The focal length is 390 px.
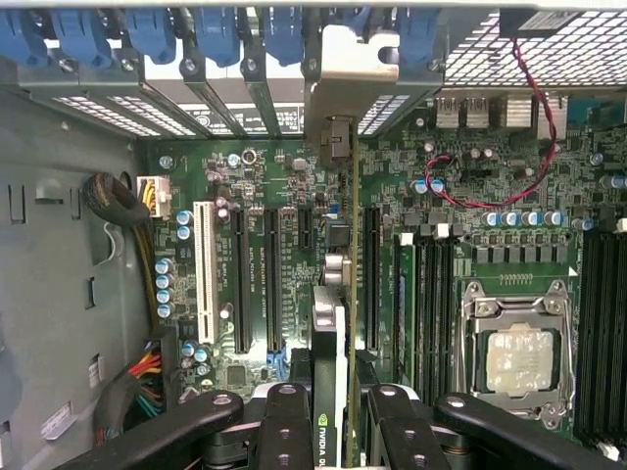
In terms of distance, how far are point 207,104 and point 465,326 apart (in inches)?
7.95

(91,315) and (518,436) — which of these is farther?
(91,315)

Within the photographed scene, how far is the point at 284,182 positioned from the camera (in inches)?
9.43

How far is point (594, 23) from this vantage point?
0.427ft

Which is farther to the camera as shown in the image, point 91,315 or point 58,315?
point 91,315

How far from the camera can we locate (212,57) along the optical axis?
0.120 meters

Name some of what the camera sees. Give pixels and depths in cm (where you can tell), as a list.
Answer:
- motherboard (461, 210): 24.3 cm
- processor socket (518, 357): 24.6 cm
- gpu (331, 332)
- blue clips (211, 34): 11.4 cm

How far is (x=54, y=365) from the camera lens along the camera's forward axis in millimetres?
156

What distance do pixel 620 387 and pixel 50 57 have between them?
356 mm

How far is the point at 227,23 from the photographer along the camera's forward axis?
113 millimetres

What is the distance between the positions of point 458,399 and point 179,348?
191 mm

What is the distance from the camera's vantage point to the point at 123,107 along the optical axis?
0.157 m

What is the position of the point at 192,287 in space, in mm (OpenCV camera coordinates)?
(-76, 30, 242)

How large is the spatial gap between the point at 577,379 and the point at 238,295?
0.753ft

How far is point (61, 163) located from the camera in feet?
0.531

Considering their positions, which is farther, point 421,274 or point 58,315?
point 421,274

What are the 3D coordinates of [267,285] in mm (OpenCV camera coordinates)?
(-28, 29, 242)

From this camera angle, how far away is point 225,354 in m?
0.246
